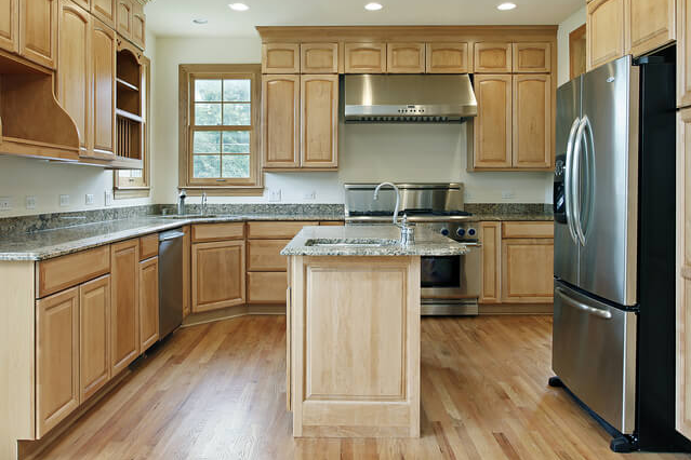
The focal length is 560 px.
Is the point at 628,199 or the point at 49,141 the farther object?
the point at 49,141

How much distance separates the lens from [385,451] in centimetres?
252

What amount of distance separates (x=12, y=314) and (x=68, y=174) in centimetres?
168

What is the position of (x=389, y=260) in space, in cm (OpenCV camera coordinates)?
(21, 14, 262)

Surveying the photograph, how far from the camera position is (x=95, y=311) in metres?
2.88

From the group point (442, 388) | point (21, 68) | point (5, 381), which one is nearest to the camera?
point (5, 381)

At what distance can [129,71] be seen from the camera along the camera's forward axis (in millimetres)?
4204

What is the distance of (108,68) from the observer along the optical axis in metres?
3.60

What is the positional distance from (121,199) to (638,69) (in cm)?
396

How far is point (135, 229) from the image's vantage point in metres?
3.62

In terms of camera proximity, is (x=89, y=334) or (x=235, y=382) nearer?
(x=89, y=334)

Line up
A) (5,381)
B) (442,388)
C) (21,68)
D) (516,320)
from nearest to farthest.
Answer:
(5,381) → (21,68) → (442,388) → (516,320)

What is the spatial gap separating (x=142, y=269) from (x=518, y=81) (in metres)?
3.70

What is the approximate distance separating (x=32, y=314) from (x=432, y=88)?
12.6 ft

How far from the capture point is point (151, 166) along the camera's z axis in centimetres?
542

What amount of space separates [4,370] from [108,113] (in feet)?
6.19

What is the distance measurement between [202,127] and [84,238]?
2719 mm

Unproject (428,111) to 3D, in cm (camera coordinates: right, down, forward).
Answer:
(76, -109, 502)

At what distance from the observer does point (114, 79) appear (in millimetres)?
3706

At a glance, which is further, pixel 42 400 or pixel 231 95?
pixel 231 95

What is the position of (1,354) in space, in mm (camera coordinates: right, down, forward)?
(-1413, 507, 2313)

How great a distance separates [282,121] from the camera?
516 cm

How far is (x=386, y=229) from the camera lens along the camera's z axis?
142 inches
